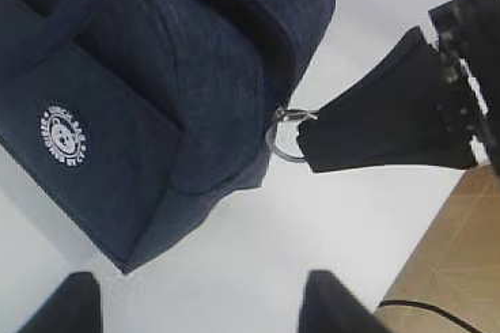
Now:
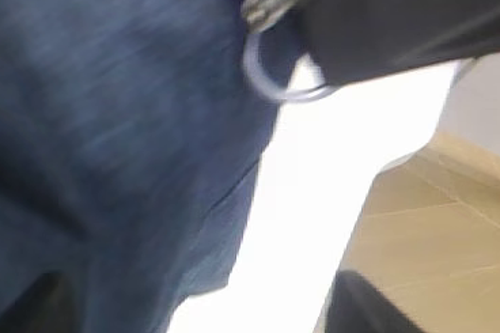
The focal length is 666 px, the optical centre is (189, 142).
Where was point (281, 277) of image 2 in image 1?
[369, 245]
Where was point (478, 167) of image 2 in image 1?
out of view
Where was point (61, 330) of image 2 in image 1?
on the gripper
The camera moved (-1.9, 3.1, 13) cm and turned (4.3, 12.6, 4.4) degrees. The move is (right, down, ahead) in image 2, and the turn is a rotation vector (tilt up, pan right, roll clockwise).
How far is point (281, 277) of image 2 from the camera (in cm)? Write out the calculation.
Same point in image 1: (369, 245)
Lens distortion: small
Corrected for the turn = (369, 245) rotated by (-4.3, -12.6, -4.4) degrees = (229, 284)
Shift in x = 229 - 281 = -52 px
Pixels from centre = 229 - 189 = 40 px
Depth = (focal length * move right - pixels from centre * move ahead) / shift = (666 * (-1.9) - 40 * 13) / (-52) = (-1265.4 - 520) / (-52) = -1785.4 / (-52) = 34.3 cm
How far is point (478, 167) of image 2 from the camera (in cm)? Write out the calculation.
Same point in image 1: out of view, so can't triangulate
Estimated depth: about 139.4 cm
